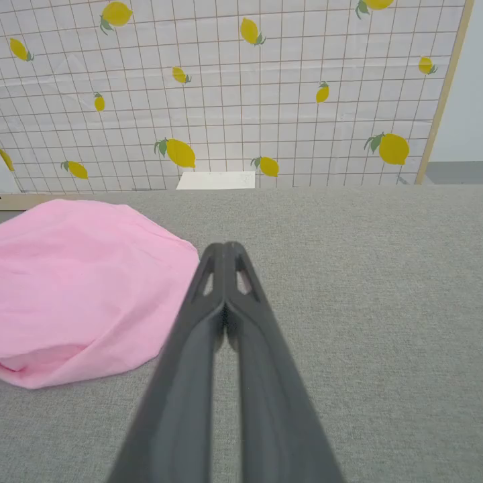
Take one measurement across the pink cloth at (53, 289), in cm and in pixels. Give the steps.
Physical span ≈ 16.6 cm
Opposite edges: (23, 386), (81, 200)
Span in the image = sqrt((81 - 23)^2 + (386 - 200)^2) = 195 px
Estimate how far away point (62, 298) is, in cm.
25.7
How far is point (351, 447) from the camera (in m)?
0.194
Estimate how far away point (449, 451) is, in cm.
18.5
